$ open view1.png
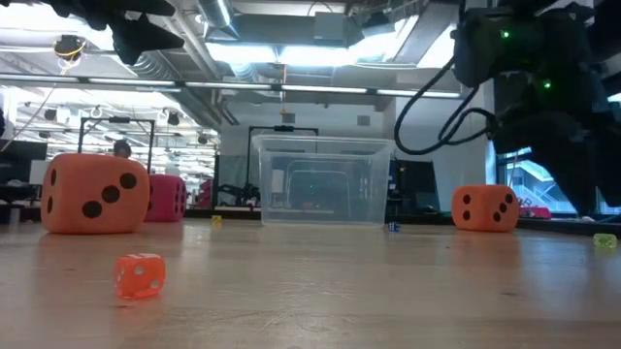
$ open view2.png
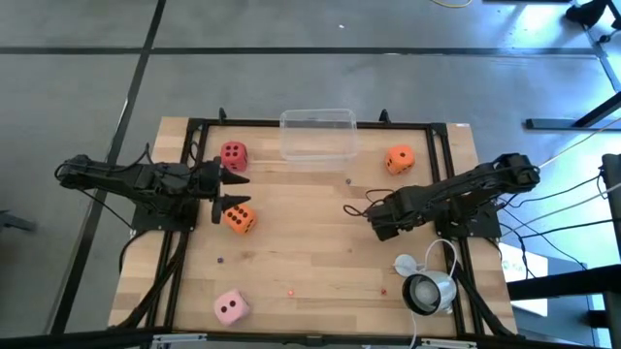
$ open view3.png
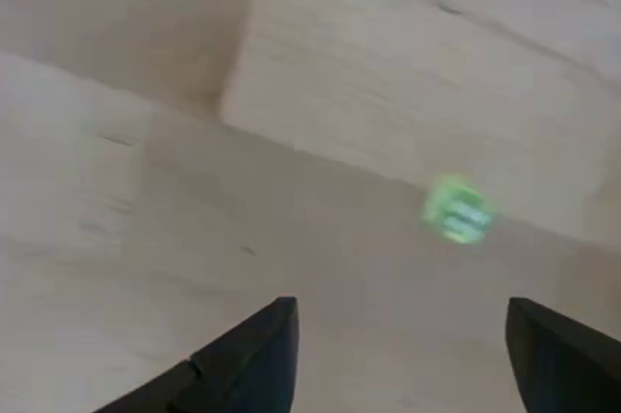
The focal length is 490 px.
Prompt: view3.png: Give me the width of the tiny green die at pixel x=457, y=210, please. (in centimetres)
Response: 1.7

